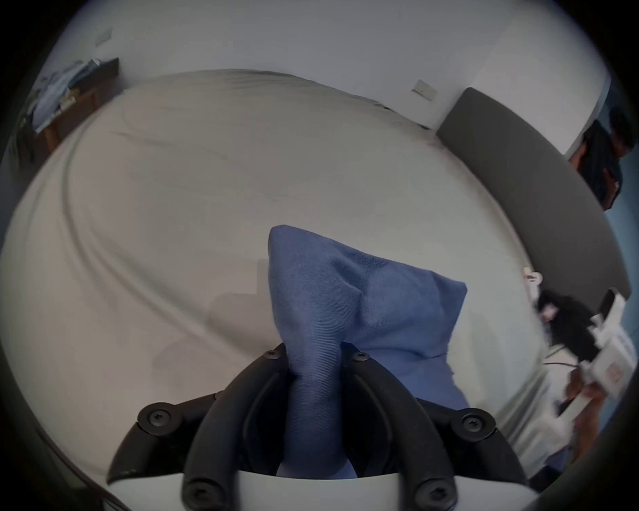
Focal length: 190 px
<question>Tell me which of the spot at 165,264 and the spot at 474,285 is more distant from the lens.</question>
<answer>I think the spot at 474,285.</answer>
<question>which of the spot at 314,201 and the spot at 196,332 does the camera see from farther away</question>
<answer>I'd go with the spot at 314,201.</answer>
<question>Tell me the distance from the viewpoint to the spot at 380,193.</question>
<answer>The camera is 33.5 cm from the spot at 380,193.</answer>
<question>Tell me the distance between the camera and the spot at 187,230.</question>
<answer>Roughly 18.6 cm from the viewpoint.</answer>
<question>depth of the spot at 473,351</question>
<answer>It's roughly 22.0 cm from the lens.</answer>
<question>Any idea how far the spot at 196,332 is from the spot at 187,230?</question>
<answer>11.3 cm</answer>
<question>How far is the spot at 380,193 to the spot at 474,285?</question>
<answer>It's about 26.3 cm.</answer>
